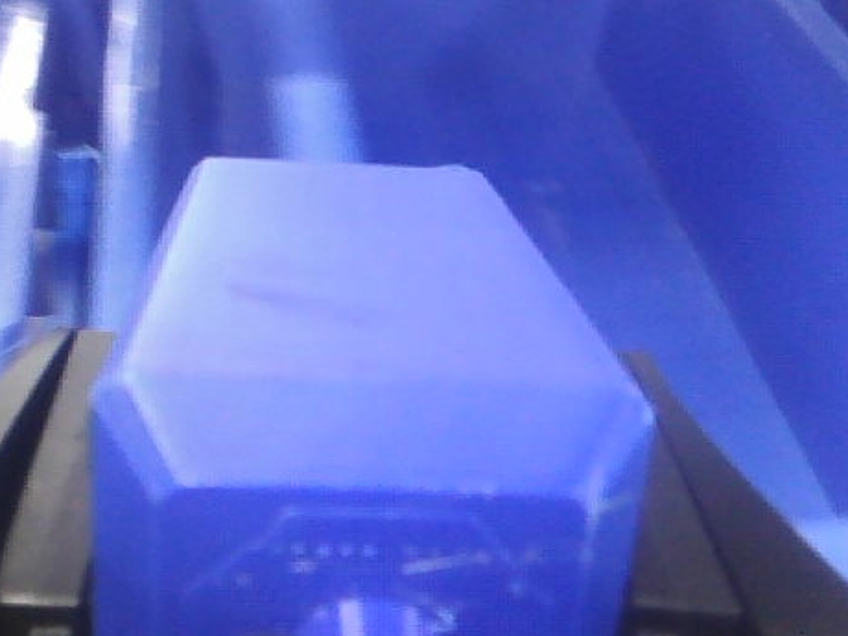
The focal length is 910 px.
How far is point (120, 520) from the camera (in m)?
0.069
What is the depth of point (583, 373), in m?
0.076
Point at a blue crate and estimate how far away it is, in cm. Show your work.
Pixel: (375, 439)
Edge pixels: (96, 426), (649, 426)
Span in the image = 649 - 96 = 553 px
Actual span ≈ 4.3 cm
Distance = focal length × actual span / span in the image = 910 × 4.3 / 553 = 7.1 cm
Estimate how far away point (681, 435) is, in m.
0.096
